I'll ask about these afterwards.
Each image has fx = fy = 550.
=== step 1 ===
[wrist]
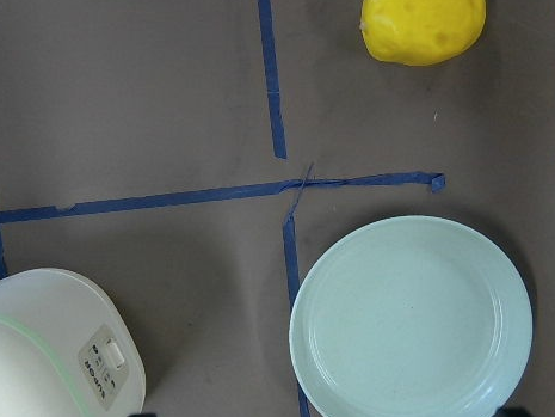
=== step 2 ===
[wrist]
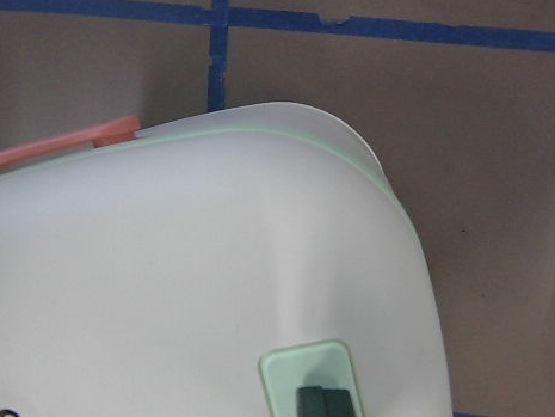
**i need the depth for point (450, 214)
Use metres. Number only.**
0.323

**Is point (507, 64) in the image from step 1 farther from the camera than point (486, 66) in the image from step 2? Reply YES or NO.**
YES

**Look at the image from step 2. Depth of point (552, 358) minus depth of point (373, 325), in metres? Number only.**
0.187

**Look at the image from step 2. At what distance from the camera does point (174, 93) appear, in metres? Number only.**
0.322

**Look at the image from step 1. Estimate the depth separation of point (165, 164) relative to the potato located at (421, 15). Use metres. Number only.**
0.071

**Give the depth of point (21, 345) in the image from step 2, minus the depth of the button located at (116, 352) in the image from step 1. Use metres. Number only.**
-0.243

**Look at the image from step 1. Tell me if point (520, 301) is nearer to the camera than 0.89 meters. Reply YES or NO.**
YES

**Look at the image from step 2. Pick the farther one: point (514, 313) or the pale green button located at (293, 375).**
point (514, 313)

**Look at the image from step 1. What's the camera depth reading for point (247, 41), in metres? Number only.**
0.442

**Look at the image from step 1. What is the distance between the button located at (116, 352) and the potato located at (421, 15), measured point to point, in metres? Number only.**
0.325

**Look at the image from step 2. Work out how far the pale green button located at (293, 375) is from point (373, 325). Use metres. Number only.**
0.026

